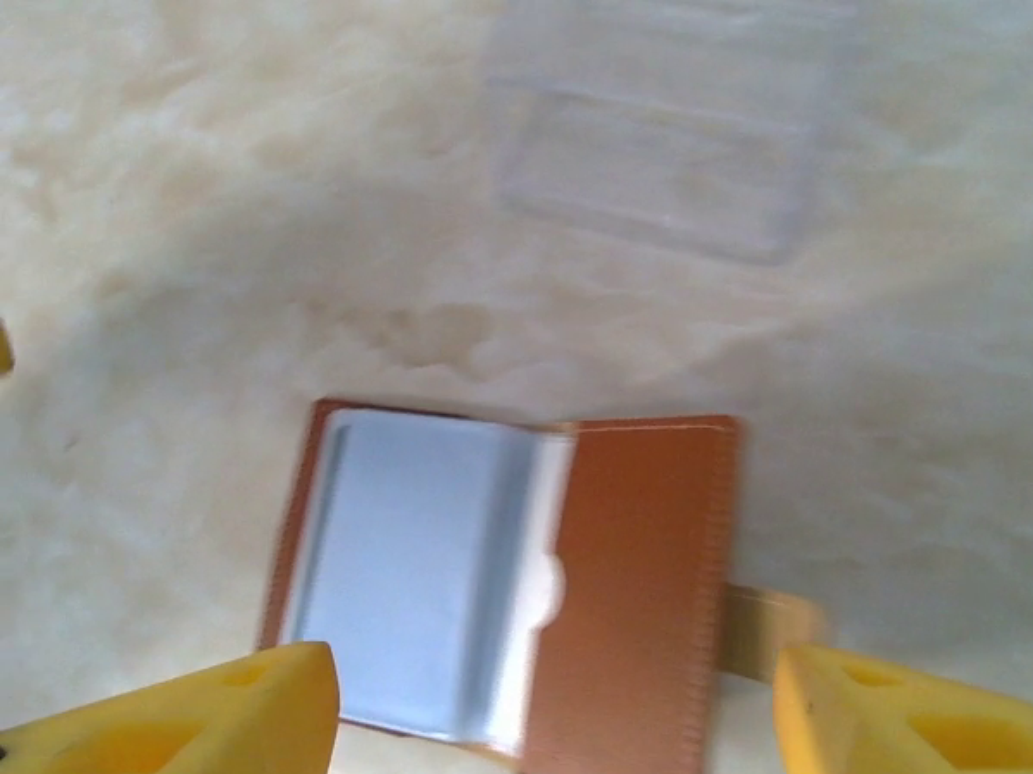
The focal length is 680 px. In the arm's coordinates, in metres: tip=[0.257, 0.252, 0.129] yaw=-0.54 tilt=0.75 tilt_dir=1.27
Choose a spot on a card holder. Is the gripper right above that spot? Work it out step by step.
Card holder: at (630, 586)
Where the gripper would land: (626, 645)
Gap right in the picture ≈ 0.001 m
Gap up in the picture ≈ 0.014 m
Picture right, in the arm's axes = (cos(yaw), sin(yaw)) = (cos(-0.54), sin(-0.54)) = (0.858, -0.514)
Picture up, in the arm's axes = (-sin(yaw), cos(yaw)) = (0.514, 0.858)
Move = gap right × picture right + gap up × picture up = 0.001 × (0.858, -0.514) + 0.014 × (0.514, 0.858) = (0.008, 0.011) m
New position = tip + move = (0.257, 0.252) + (0.008, 0.011) = (0.265, 0.263) m
Distance to move = √(0.008² + 0.011²) = 0.014 m
Lined up (within 0.02 m)? 0.014 < 0.02, so yes
